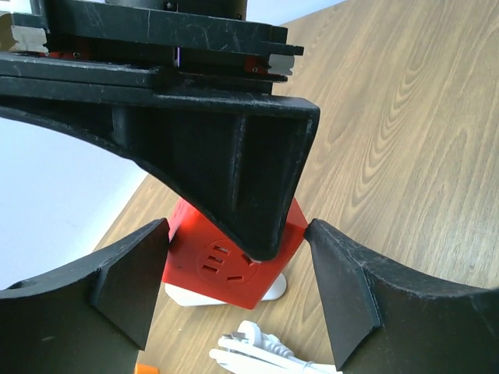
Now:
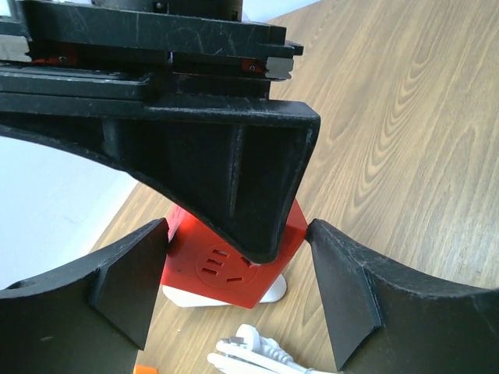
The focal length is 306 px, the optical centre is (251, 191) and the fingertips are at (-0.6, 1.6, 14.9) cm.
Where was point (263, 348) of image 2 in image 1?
[265, 343]
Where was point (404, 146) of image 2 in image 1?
[399, 149]
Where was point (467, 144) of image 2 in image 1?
[460, 146]
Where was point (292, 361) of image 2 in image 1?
[293, 355]
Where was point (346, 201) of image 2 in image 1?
[344, 201]
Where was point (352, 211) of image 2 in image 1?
[349, 211]
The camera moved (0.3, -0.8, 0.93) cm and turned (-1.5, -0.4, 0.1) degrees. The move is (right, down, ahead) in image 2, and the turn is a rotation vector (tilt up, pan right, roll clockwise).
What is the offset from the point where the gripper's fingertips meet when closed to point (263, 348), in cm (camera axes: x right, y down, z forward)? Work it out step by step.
Same point in image 1: (265, 343)
Lens distortion: small
Without the rotation = (265, 343) rotated by (1.5, 0.4, -0.1) degrees = (267, 333)
Shift in y = 333 - 348 = -15 px
Pixels from centre = 333 - 191 = 142 px
Depth = (focal length * move down - pixels from centre * move ahead) / shift = (306 * (-0.8) - 142 * 0.93) / (-15) = (-244.8 - 132.06) / (-15) = -376.86 / (-15) = 25.1 cm
Right of the camera = (x - centre x) * depth / focal length = (263 - 251) * 25.1 / 306 = 1.0 cm
Down from the camera = (y - centre y) * depth / focal length = (348 - 191) * 25.1 / 306 = 12.9 cm
Offset = (right, down, depth) - fingertips = (1.0, 12.9, 25.1) - (-0.6, 1.6, 14.9) = (1.6, 11.3, 10.2) cm
Between the fingers? no
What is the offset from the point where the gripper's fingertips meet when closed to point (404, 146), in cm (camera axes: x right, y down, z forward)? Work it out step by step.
Same point in image 1: (399, 149)
Lens distortion: small
Without the rotation = (399, 149) rotated by (1.5, 0.4, -0.1) degrees = (402, 140)
Shift in y = 140 - 146 = -6 px, too small to triangulate
Estimated depth: about 31.4 cm
Right of the camera = (x - centre x) * depth / focal length = (404 - 251) * 31.4 / 306 = 15.7 cm
Down from the camera = (y - centre y) * depth / focal length = (146 - 191) * 31.4 / 306 = -4.6 cm
Offset = (right, down, depth) - fingertips = (15.7, -4.6, 31.4) - (-0.6, 1.6, 14.9) = (16.3, -6.2, 16.5) cm
Between the fingers? no
